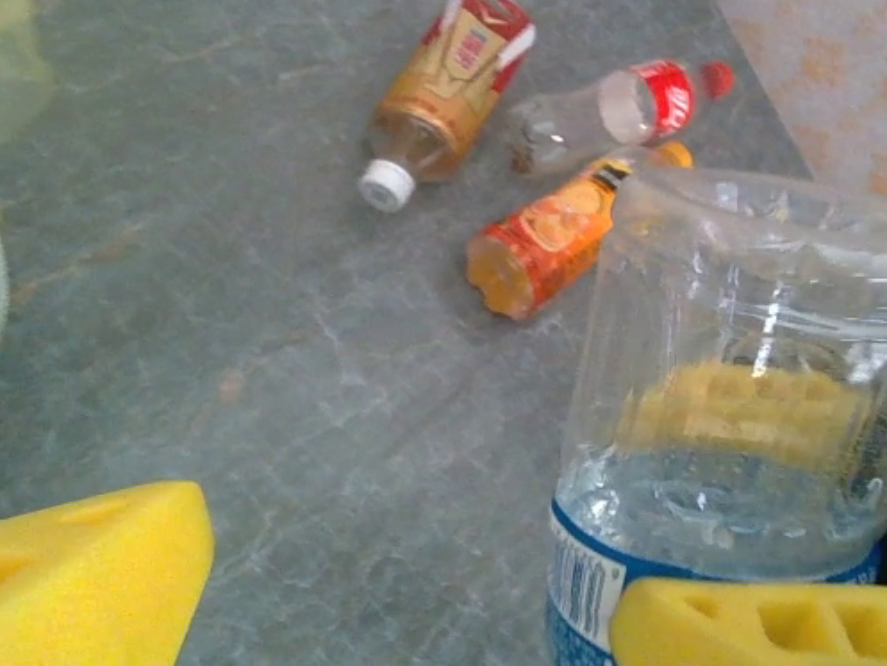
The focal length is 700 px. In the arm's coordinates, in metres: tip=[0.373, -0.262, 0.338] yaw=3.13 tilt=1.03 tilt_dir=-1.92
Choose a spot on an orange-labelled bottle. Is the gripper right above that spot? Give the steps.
Orange-labelled bottle: pixel (541, 247)
Spot straight below the gripper: (239, 581)
Gap right in the picture ~ 0.135 m
Gap up in the picture ~ 0.188 m
Picture right, in the arm's axes = (cos(yaw), sin(yaw)) = (cos(3.13), sin(3.13)) = (-1.000, 0.012)
Picture up, in the arm's axes = (-sin(yaw), cos(yaw)) = (-0.012, -1.000)
Move = gap right * picture right + gap up * picture up = 0.135 * (-1.000, 0.012) + 0.188 * (-0.012, -1.000) = (-0.137, -0.186) m
Target = tip + move = (0.373, -0.262) + (-0.137, -0.186) = (0.236, -0.448) m
Length of the move = sqrt((-0.137)**2 + (-0.186)**2) = 0.231 m
Lined up (within 0.02 m)? 0.231 >= 0.02, so no
